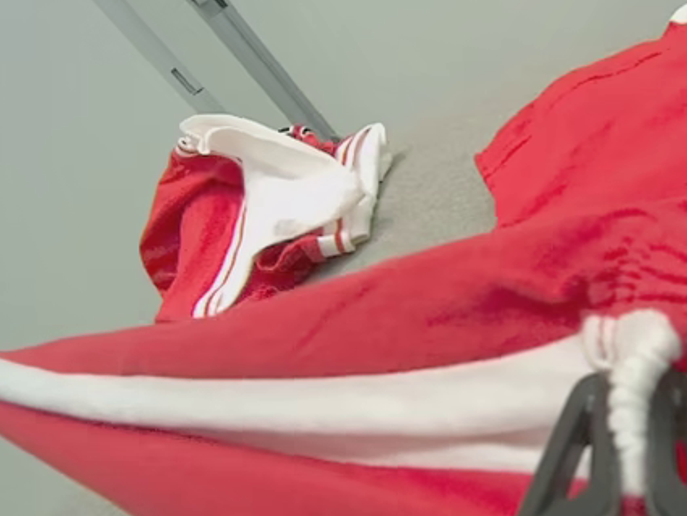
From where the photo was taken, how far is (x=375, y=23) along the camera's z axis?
3.663 feet

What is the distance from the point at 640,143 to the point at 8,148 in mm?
796

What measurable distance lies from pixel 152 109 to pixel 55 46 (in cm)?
11.1

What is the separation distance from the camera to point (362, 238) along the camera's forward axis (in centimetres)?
48.0

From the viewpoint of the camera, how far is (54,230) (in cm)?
98.0

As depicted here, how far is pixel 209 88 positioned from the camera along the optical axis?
109.9 cm

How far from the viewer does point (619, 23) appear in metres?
0.852

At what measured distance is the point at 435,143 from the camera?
1.773 feet

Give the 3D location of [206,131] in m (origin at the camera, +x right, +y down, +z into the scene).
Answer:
(-0.074, -0.072, 0.517)

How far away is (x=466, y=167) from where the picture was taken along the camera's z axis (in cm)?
46.8

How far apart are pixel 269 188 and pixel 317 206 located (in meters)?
0.042

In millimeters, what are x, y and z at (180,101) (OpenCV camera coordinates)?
(-180, -183, 1069)

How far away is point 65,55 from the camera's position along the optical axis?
100.8 centimetres

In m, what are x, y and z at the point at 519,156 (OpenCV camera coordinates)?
(0.080, -0.048, 0.370)

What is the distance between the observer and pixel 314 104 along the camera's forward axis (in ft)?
4.398
